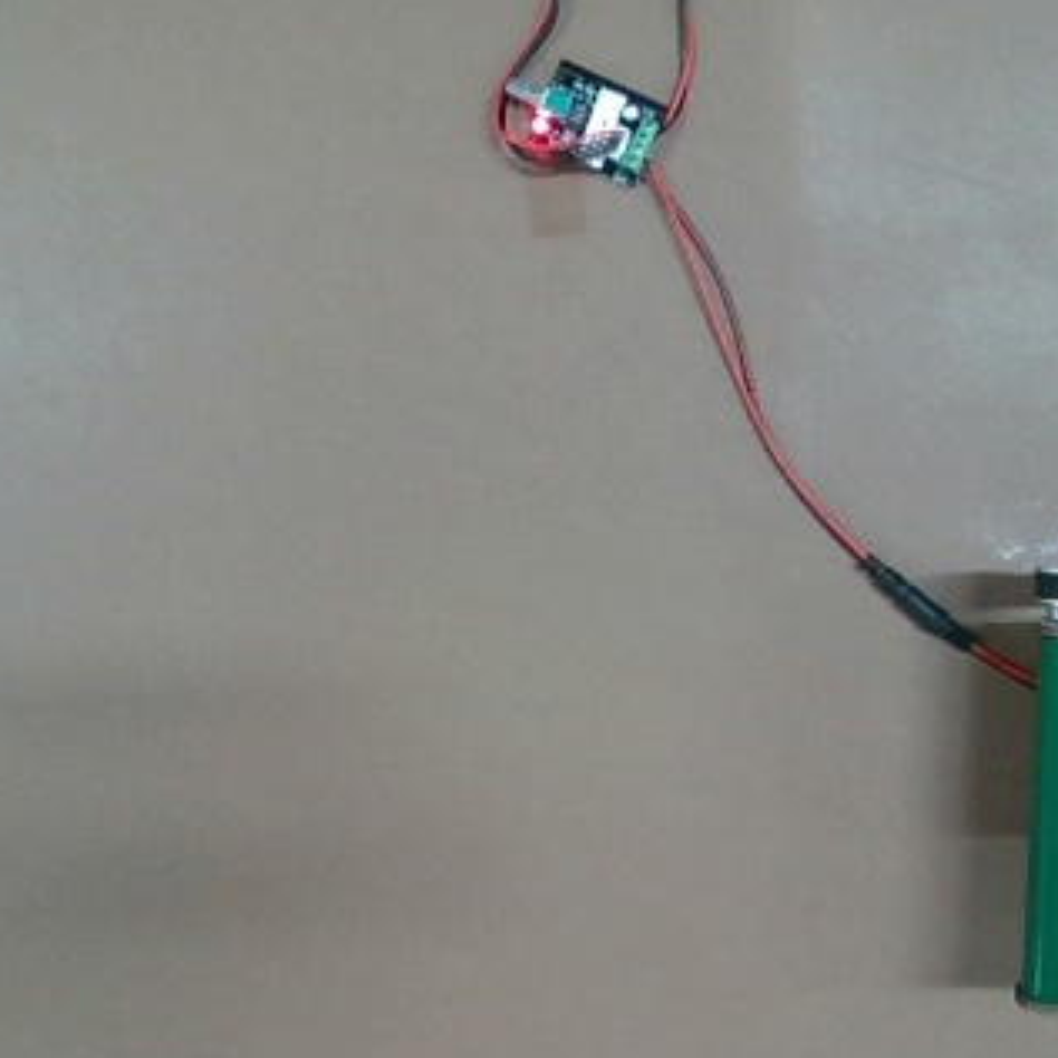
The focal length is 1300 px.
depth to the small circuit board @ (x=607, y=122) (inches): 20.8
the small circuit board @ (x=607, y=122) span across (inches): 1.3
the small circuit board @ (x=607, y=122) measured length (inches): 1.9
